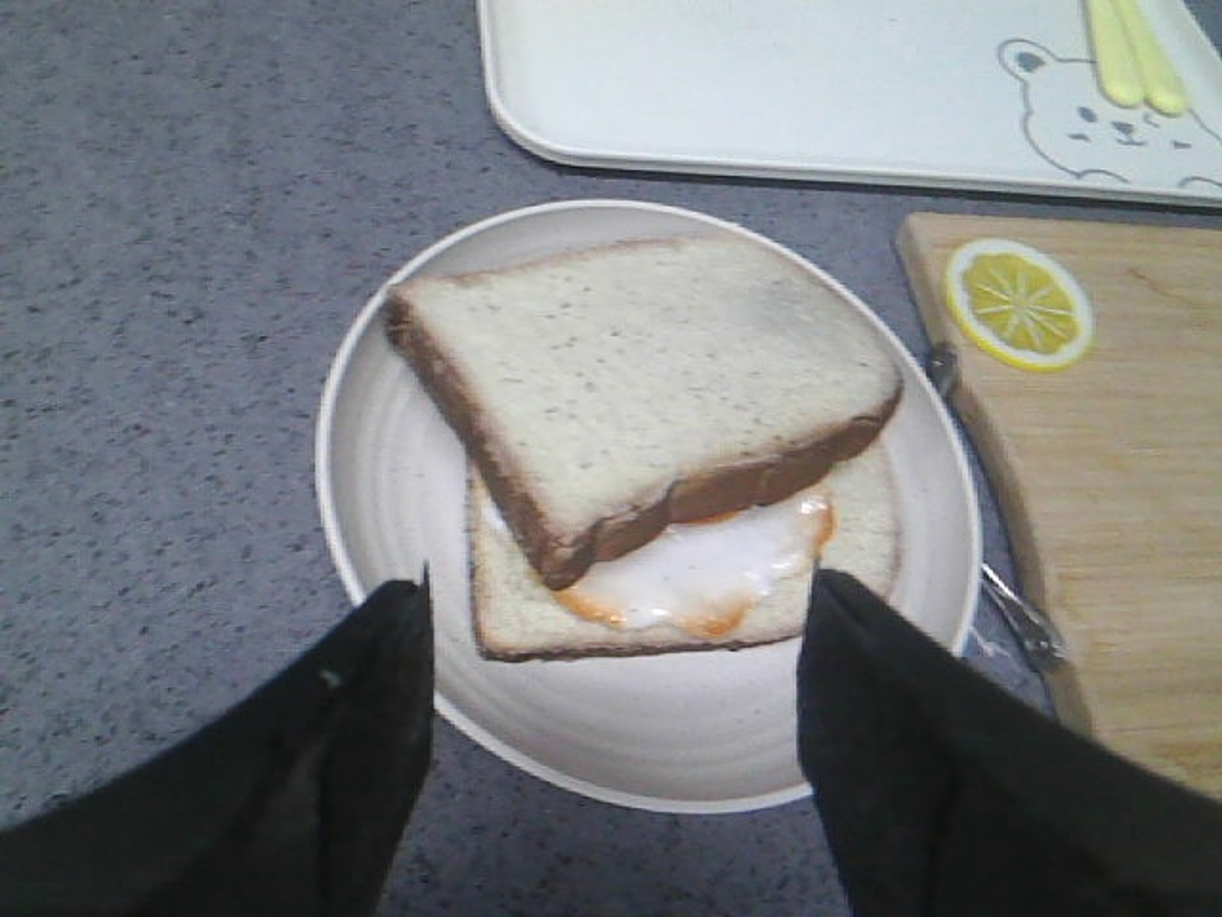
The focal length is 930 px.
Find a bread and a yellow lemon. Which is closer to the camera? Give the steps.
Bread: at (631, 390), depth ≈ 26.5 cm
Yellow lemon: at (1020, 306), depth ≈ 35.6 cm
Compare the depths: 26.5 < 35.6
Closer to the camera: bread
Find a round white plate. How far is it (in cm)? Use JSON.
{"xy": [684, 730], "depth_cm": 26.1}
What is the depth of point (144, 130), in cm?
33.9
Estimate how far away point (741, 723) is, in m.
0.27
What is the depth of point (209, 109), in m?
0.35
